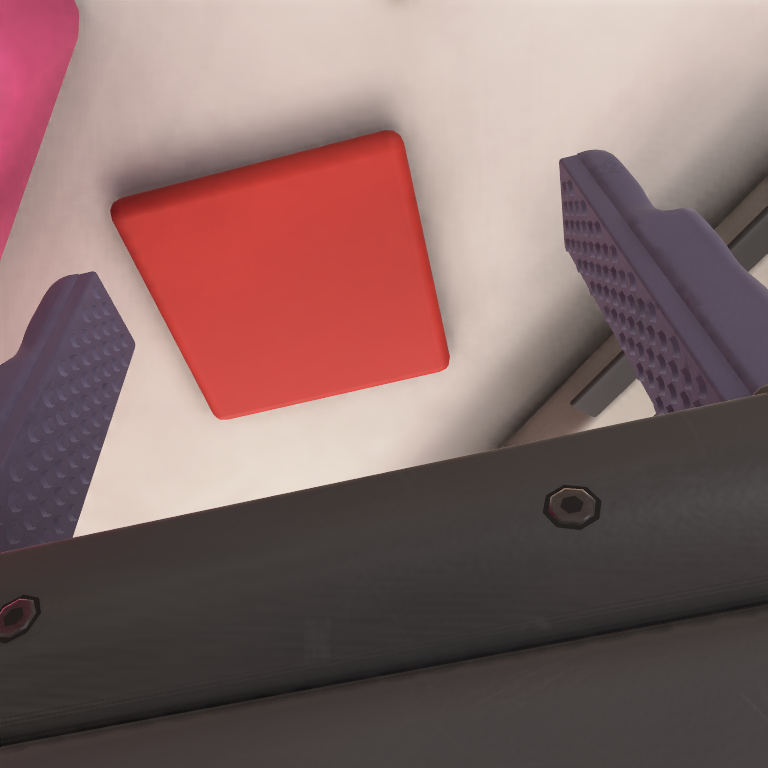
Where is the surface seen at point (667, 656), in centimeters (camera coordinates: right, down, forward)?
(1.9, 1.9, 4.9)

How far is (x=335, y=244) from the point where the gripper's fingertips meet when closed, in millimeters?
35

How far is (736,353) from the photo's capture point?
0.087m

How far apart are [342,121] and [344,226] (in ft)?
0.082

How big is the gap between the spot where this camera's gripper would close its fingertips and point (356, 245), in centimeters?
3.6

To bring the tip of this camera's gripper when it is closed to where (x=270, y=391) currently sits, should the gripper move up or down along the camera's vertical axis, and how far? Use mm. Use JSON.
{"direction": "down", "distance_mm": 29}

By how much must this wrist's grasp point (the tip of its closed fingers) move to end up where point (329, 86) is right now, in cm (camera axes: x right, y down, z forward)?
(-0.2, -4.3, 1.7)

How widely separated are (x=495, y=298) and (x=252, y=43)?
94 mm

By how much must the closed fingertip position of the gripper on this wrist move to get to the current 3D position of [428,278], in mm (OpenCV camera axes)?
(23, -2, 44)

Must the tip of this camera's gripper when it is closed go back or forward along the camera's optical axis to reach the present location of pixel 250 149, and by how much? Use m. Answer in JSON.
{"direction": "forward", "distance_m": 0.025}

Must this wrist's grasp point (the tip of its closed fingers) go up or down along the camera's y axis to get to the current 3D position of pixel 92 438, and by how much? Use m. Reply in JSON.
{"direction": "down", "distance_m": 0.037}

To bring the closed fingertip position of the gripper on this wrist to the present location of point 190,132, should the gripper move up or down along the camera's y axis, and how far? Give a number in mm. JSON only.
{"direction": "up", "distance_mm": 34}

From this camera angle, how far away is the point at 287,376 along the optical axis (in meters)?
0.210

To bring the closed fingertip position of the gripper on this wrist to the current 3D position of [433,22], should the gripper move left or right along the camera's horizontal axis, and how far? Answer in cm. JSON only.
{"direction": "right", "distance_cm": 2.2}

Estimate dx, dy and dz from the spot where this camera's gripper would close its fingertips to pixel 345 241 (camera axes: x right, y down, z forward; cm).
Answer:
(0.1, -1.0, 3.4)

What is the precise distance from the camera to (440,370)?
0.214 m

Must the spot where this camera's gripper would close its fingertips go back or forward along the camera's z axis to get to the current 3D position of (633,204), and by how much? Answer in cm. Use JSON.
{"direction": "back", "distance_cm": 3.0}

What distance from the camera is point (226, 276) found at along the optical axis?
188 millimetres

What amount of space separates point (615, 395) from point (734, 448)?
14.2 centimetres

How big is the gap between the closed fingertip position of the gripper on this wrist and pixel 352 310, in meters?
0.048
